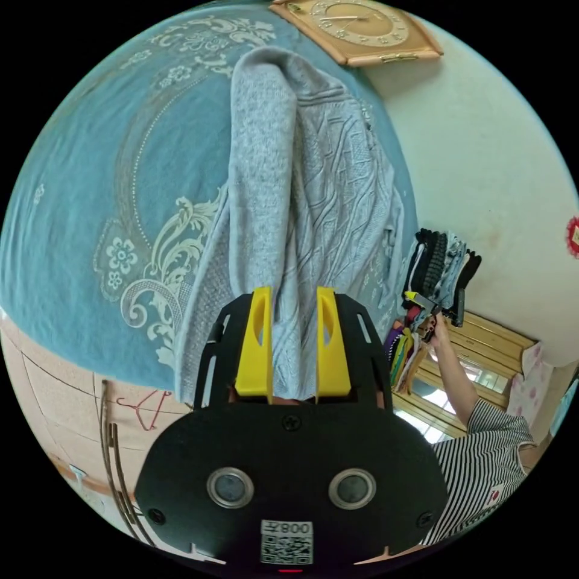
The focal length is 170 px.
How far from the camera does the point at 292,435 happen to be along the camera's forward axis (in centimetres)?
4.4
